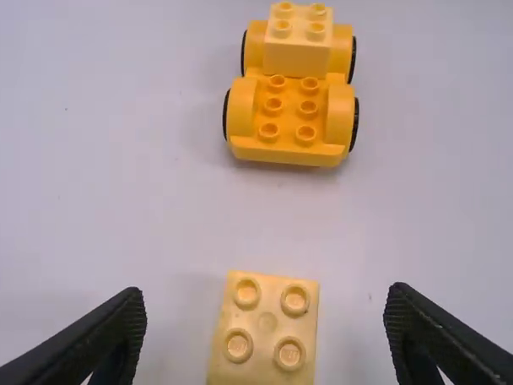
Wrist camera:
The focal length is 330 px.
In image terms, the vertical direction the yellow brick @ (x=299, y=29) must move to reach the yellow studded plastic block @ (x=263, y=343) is down.
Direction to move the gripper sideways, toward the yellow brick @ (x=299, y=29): right.
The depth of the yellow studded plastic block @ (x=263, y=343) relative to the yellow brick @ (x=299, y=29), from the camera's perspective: closer.
